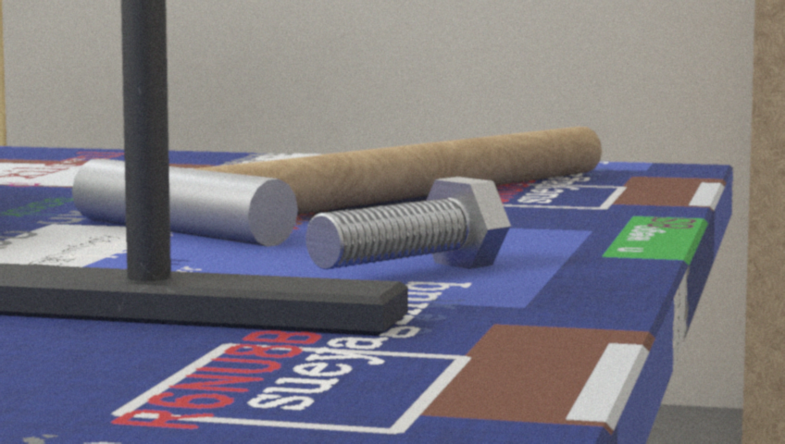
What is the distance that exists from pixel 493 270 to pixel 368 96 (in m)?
2.423

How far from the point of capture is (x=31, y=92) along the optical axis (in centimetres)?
317.5

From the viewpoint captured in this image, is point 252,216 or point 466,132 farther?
point 466,132

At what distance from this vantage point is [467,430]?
1.343ft

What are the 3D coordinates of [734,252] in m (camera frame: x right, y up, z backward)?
(0.577, -0.051, -2.938)

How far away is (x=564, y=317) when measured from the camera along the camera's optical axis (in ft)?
1.781

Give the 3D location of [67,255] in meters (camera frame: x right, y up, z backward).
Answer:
(-0.124, -0.013, -0.661)

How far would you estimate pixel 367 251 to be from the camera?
59.8cm

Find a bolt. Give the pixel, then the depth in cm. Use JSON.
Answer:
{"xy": [417, 228], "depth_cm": 61.1}

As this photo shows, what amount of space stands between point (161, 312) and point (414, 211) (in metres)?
0.120

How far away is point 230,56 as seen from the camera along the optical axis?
308.4 cm

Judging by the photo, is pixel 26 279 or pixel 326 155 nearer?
pixel 26 279

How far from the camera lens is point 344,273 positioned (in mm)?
623

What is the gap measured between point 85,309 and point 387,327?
95mm

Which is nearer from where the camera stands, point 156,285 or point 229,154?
point 156,285

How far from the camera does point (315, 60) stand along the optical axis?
305.1cm

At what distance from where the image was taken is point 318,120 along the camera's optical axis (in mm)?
3064

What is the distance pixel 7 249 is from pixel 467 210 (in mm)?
183
